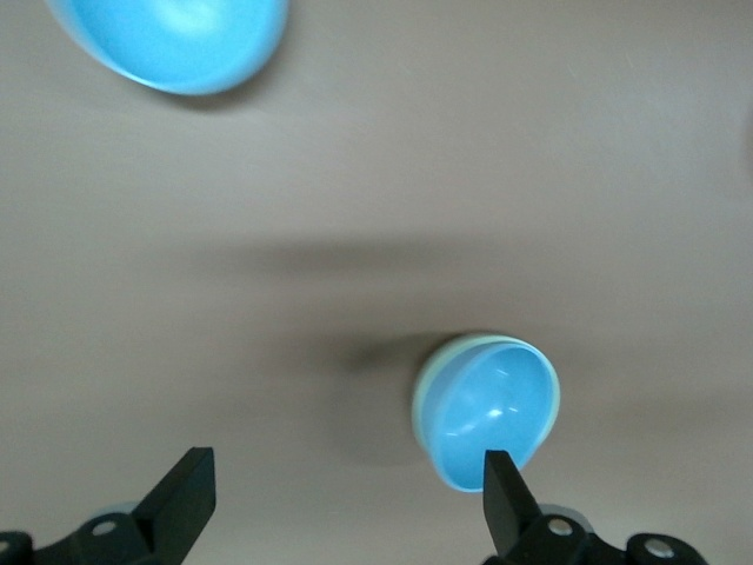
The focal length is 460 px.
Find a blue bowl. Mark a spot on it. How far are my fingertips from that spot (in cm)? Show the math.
Where the fingertips would meet: at (351, 460), depth ≈ 16.4 cm
Blue bowl: at (177, 46), depth ≈ 33.0 cm
Forward = object depth − fingertip depth = 33.0 − 16.4 = 16.6 cm
Right of the fingertips ≈ -13.8 cm
Down from the fingertips ≈ -23.8 cm
Distance = √(forward² + right² + down²) = √(16.6² + (-13.8)² + (-23.8)²) = 32.1 cm
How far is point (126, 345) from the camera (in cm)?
38.6
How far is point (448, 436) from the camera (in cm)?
43.2
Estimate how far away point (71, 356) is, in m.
0.379
